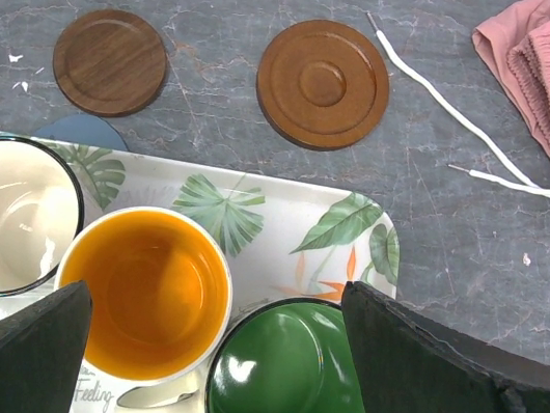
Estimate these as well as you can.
<question>Are my fingertips within 10 cm of the leaf-print tray at pixel (305, 236)? Answer yes or no.</question>
<answer>No.</answer>
<question>Identify whether the orange-inside cup at pixel (143, 254) is left or right of the gripper in the image.</question>
<answer>left</answer>
<question>How far forward must the end effector still travel before its fingertips draw even with the orange-inside cup at pixel (143, 254) (cm)? Leave out the unit.</question>
<answer>11.6</answer>
